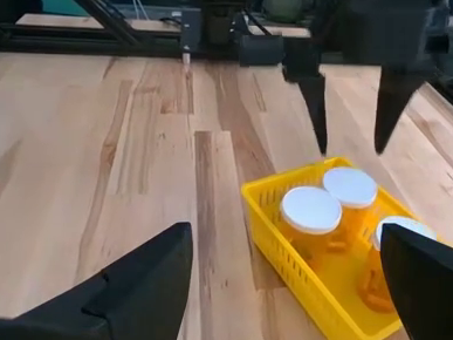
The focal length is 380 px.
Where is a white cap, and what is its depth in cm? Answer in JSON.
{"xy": [310, 208], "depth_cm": 28.2}
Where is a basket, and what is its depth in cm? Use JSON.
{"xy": [355, 327], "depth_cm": 22.6}
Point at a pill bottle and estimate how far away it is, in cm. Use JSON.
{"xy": [372, 284], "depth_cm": 29.8}
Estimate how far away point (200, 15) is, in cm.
62.1
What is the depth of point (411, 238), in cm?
9.3
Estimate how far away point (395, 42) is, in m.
0.225
